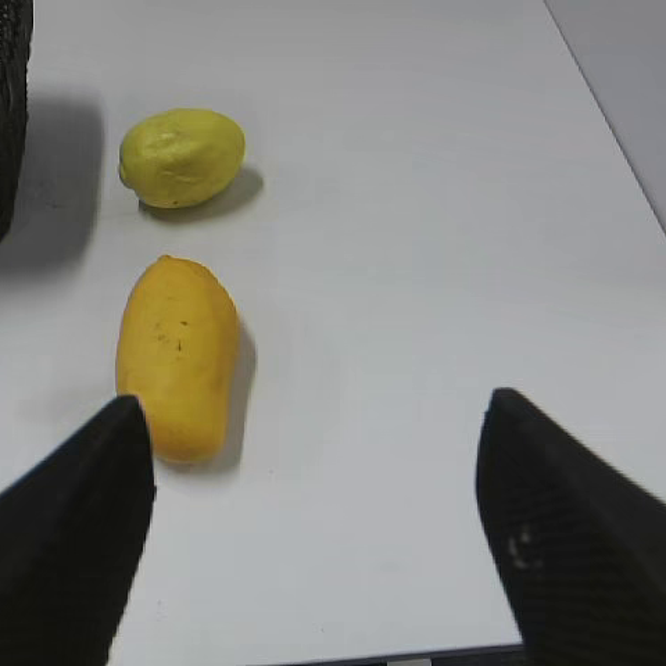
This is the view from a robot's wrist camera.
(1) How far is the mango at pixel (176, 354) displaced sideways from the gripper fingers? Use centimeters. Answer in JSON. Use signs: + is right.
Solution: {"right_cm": -6.7}
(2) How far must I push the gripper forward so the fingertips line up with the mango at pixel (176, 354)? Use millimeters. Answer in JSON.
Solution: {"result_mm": 200}
